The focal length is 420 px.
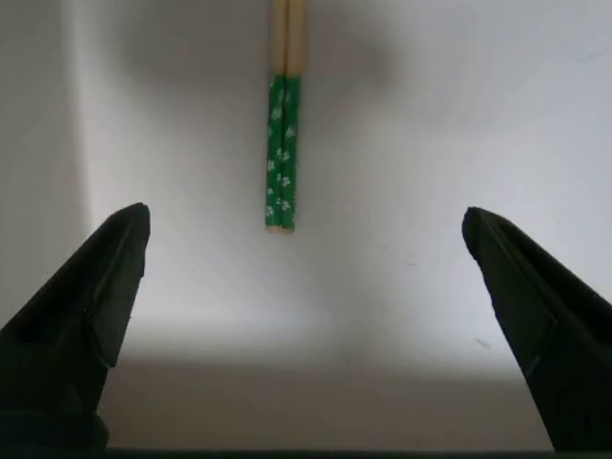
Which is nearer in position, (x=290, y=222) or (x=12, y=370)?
(x=12, y=370)

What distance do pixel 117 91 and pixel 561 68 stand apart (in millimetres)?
208

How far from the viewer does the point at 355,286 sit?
232mm

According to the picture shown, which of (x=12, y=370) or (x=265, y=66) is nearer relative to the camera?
(x=12, y=370)

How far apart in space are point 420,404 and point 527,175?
14.6cm

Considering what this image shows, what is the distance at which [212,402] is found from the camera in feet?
0.826

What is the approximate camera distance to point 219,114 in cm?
20.0

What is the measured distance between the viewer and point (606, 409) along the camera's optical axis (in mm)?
75

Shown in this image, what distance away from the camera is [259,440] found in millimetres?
260

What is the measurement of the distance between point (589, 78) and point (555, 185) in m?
0.052

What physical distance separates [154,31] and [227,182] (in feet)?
0.253

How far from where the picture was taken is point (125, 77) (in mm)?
191

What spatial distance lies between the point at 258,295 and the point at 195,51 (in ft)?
0.421

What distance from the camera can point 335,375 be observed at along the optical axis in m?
0.249

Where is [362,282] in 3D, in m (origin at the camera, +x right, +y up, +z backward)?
(0.031, -0.029, -0.232)

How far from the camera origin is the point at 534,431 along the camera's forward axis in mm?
268

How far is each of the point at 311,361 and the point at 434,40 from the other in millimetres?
181

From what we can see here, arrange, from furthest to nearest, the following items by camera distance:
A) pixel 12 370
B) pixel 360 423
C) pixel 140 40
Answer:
pixel 360 423 → pixel 140 40 → pixel 12 370

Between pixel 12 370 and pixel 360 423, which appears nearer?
pixel 12 370

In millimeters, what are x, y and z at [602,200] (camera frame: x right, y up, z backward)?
(152, 15, -224)

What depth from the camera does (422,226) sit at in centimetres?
22.4

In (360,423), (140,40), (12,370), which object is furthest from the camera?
(360,423)

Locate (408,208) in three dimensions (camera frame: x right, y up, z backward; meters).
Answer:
(0.053, 0.011, -0.220)
